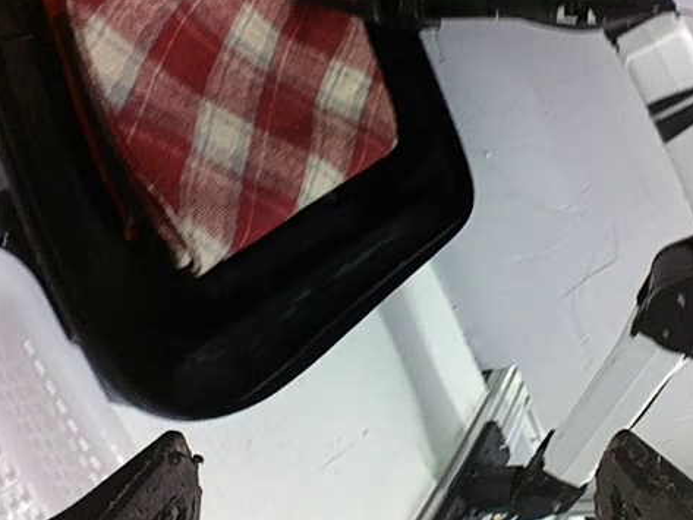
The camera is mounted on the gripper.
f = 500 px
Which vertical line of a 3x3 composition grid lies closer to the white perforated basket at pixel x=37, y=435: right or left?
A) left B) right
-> A
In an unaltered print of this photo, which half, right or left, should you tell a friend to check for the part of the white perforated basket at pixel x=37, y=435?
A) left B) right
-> A
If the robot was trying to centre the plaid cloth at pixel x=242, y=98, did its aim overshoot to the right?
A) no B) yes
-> B
